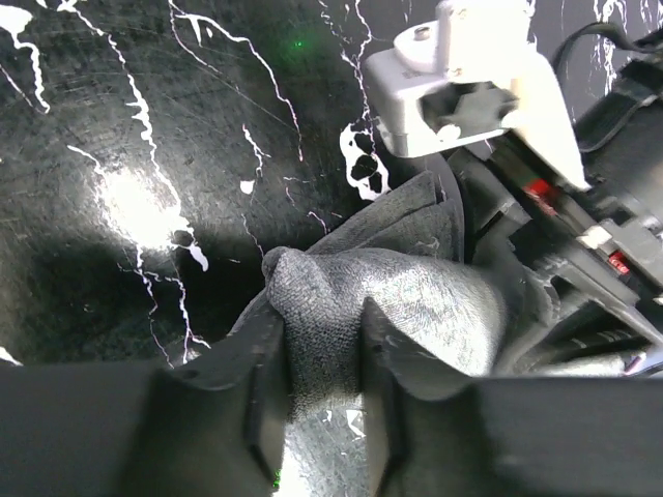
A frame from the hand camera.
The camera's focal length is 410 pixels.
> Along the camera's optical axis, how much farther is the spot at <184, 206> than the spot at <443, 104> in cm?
3 centimetres
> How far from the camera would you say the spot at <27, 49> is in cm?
11 centimetres
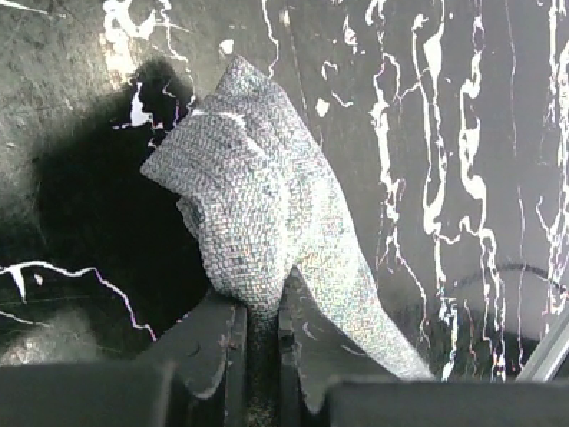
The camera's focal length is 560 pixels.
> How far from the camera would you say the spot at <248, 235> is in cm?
12 centimetres
